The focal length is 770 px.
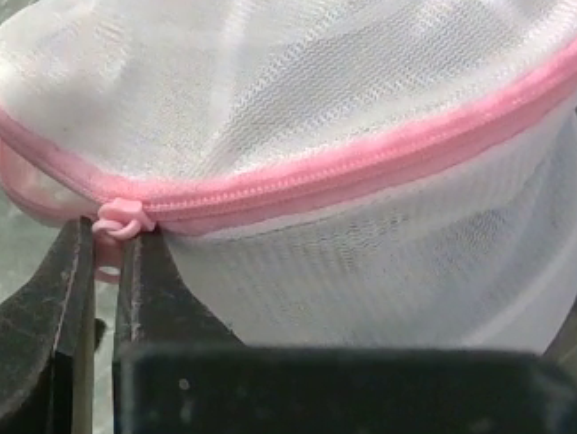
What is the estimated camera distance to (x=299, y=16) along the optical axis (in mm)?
161

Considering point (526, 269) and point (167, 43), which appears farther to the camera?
point (526, 269)

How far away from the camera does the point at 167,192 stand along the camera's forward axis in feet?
0.448

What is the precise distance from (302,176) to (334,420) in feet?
0.352

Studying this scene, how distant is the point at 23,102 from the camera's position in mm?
160

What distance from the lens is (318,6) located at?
162mm

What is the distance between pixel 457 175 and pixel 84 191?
0.071m

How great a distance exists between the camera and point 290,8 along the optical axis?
0.536 ft

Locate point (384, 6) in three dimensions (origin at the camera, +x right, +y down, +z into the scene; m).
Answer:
(0.019, -0.043, 0.160)

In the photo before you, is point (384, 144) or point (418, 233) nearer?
point (384, 144)

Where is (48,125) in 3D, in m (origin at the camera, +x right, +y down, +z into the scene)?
(-0.050, -0.019, 0.154)

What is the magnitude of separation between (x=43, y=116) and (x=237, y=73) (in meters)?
0.042

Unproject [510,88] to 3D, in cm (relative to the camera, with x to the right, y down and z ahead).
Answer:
(4.0, -2.4, 14.8)

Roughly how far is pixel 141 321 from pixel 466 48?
92 mm

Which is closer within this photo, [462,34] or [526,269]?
[462,34]

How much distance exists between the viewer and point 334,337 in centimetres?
17.4

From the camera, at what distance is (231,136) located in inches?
5.70

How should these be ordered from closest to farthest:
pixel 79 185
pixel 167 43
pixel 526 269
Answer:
pixel 79 185, pixel 167 43, pixel 526 269

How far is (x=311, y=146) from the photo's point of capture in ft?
0.474

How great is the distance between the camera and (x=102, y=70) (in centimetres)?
16.1

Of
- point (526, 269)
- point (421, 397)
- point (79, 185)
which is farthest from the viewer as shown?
point (526, 269)

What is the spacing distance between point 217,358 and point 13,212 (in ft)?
1.358

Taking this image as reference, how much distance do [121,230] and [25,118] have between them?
0.146 feet
